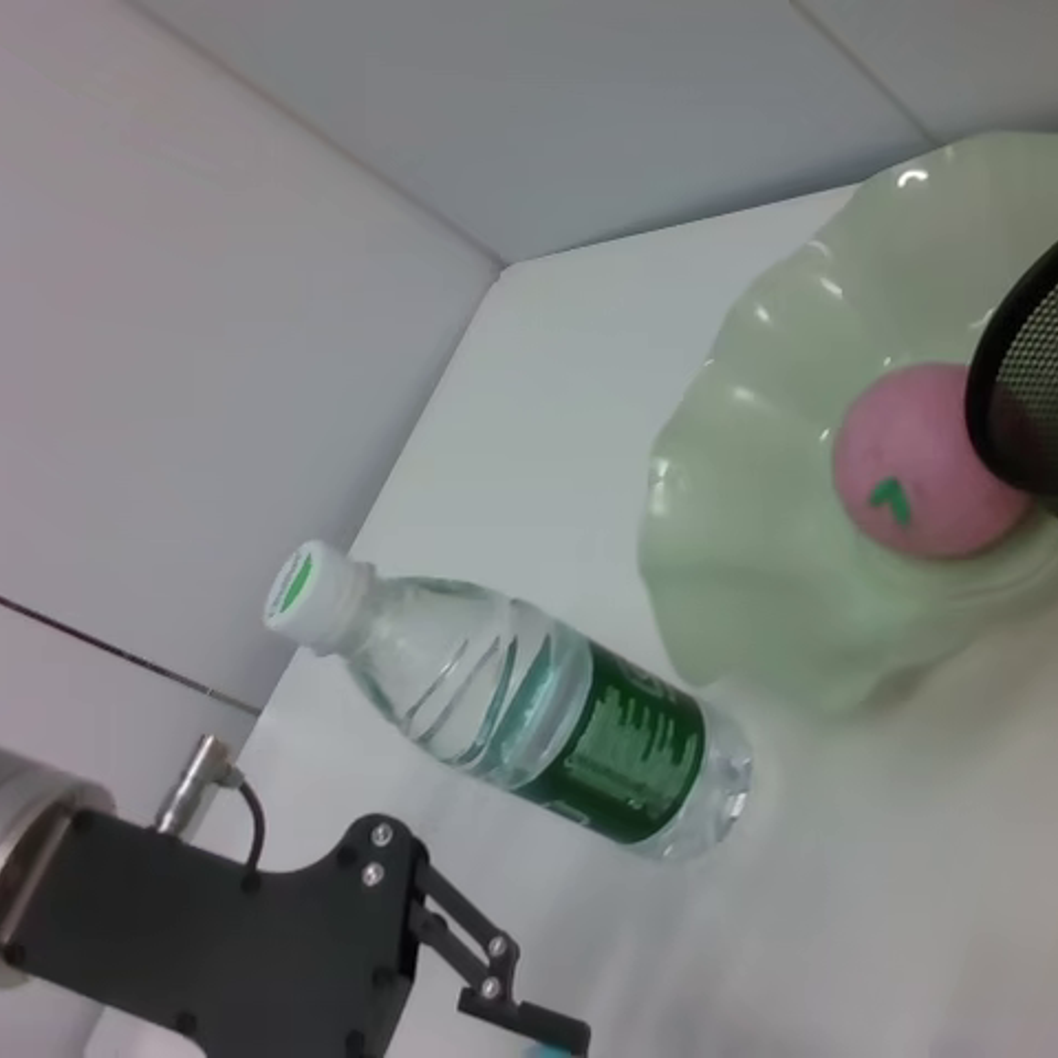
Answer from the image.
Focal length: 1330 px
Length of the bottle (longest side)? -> 17.7 cm
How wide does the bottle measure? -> 5.6 cm
